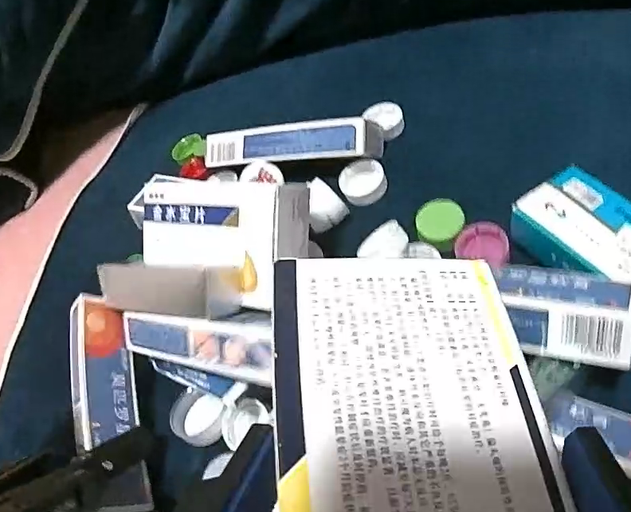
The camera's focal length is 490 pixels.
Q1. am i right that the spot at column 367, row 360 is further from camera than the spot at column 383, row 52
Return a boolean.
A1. false

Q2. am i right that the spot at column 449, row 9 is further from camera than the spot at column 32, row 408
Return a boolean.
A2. true

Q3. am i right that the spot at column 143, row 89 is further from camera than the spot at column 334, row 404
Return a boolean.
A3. true

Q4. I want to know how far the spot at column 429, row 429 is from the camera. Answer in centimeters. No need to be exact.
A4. 10

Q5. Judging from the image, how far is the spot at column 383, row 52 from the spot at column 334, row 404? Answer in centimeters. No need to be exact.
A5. 38

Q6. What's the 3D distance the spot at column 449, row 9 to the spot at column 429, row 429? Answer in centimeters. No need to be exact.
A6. 41

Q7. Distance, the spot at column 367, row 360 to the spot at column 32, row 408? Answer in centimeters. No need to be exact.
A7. 34

